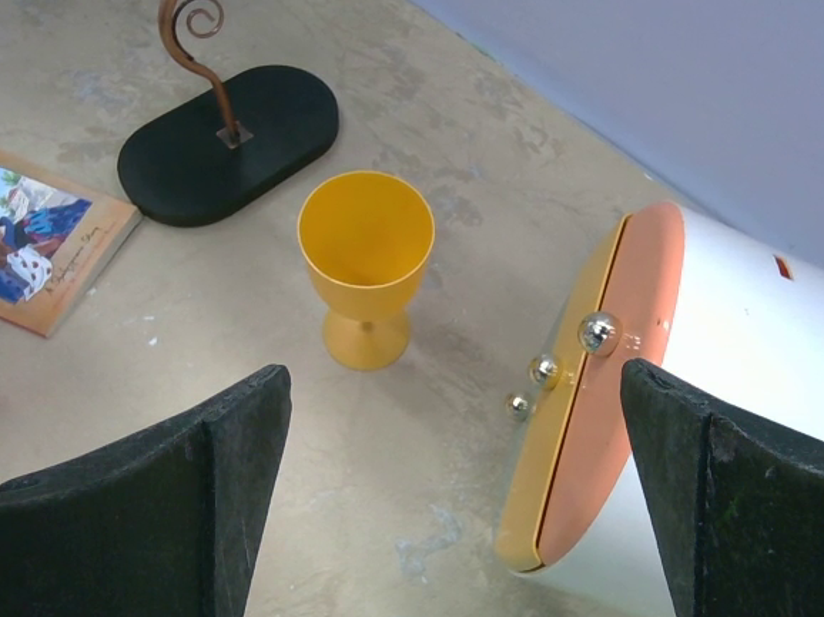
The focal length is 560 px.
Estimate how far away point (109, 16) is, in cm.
59.1
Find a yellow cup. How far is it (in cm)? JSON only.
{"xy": [367, 224], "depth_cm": 38.9}
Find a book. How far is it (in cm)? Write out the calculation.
Location: (56, 231)
Endpoints: (6, 320), (65, 180)
Size in the image = sqrt((65 - 6)^2 + (320 - 180)^2) = 152 px
True size: about 13.4 cm
Distance = focal length * true size / size in the image = 560 * 13.4 / 152 = 49.4 cm
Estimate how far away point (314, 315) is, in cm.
48.7
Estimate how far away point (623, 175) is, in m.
0.607
